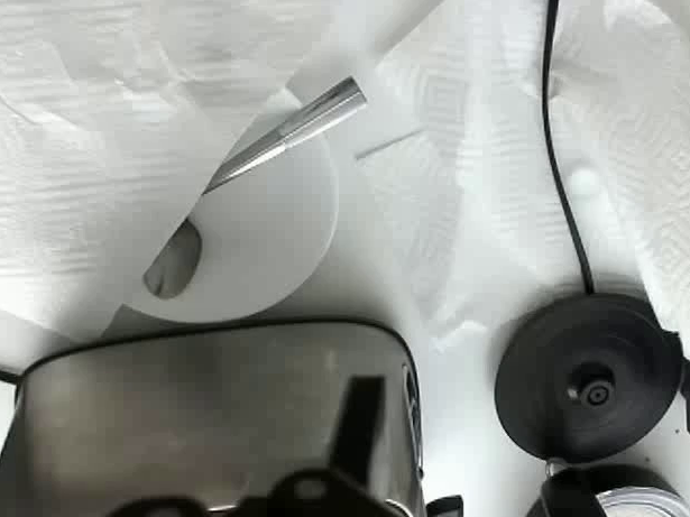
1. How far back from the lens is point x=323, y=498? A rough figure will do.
11 centimetres
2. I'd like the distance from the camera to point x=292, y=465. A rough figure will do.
43 centimetres
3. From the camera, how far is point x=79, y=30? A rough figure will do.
49 centimetres
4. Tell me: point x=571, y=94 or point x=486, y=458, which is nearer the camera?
point x=571, y=94
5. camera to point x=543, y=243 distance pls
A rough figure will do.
56 centimetres
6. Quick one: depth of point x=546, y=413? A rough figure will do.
59 centimetres
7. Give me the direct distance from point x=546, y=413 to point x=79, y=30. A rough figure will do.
39 centimetres
